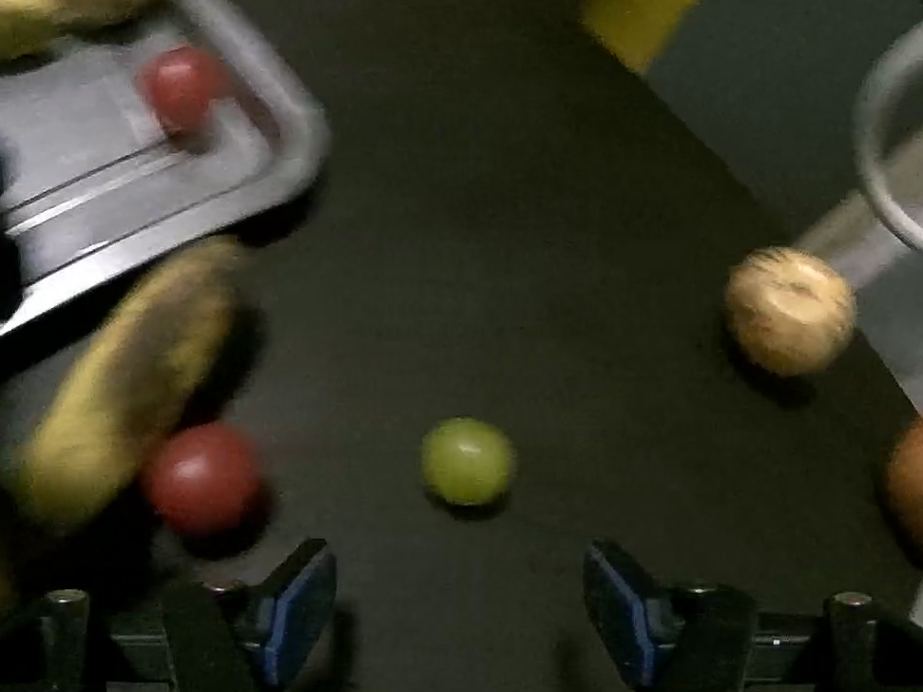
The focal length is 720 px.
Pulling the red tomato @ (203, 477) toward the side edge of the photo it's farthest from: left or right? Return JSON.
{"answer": "right"}
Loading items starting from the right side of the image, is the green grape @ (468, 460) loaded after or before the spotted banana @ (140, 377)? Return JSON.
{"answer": "before"}
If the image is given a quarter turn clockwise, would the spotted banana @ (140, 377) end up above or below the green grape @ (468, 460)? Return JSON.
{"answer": "above"}
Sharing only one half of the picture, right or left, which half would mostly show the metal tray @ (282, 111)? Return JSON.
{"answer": "left"}
